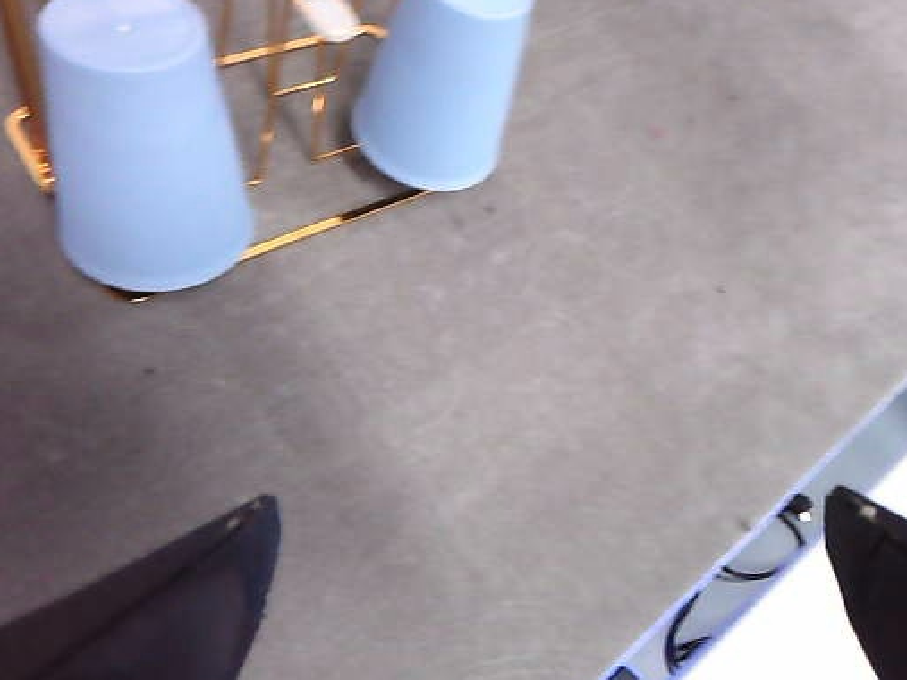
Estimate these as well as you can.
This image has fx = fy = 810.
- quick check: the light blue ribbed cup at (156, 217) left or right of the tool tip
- I'm going with left.
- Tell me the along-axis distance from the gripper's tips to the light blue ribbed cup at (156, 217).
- 0.224 m ahead.
